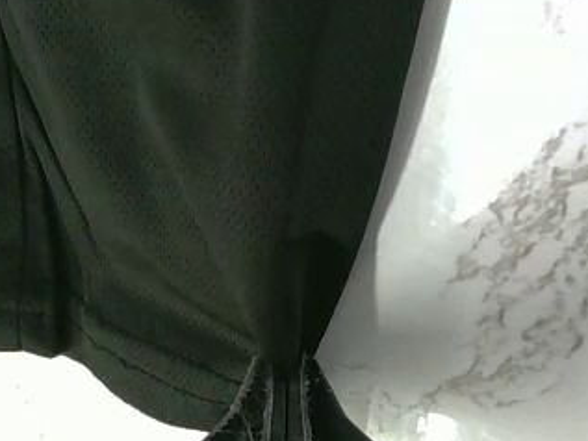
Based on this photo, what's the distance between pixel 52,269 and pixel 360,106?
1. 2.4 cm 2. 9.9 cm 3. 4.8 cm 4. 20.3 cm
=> 2
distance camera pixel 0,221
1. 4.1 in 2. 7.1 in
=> 2
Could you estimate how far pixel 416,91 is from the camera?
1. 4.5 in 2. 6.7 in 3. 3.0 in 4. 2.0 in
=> 1
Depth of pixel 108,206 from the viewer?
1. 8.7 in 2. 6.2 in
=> 2
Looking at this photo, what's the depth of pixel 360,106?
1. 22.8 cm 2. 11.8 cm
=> 2
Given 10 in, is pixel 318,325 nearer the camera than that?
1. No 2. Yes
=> 2
